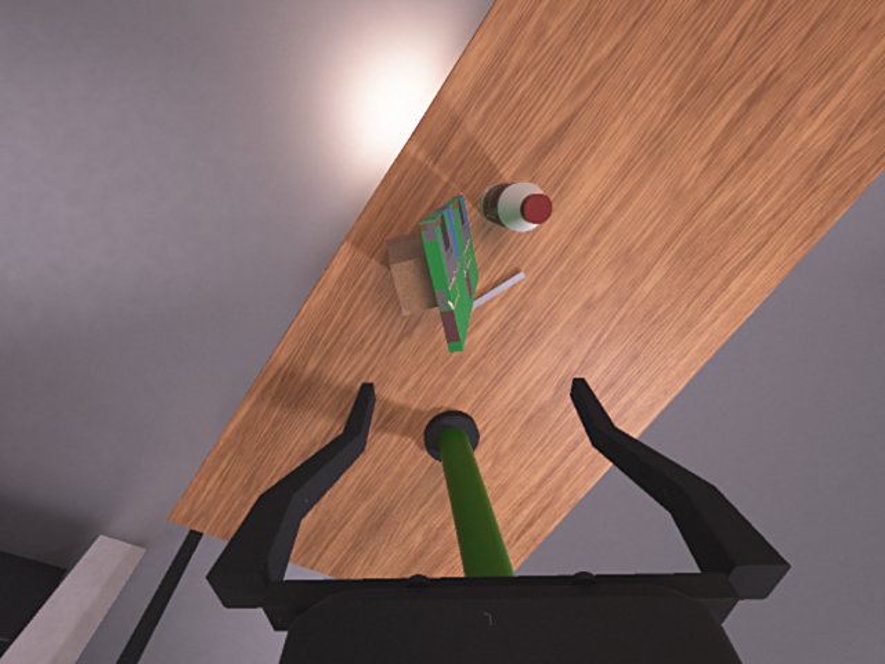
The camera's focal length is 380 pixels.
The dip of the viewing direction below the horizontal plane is 68 degrees.
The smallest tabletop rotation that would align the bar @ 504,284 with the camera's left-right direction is 31 degrees.
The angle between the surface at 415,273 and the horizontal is 0 degrees.
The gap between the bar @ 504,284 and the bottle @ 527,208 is 7 cm.
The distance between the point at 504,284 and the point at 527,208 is 17 cm.
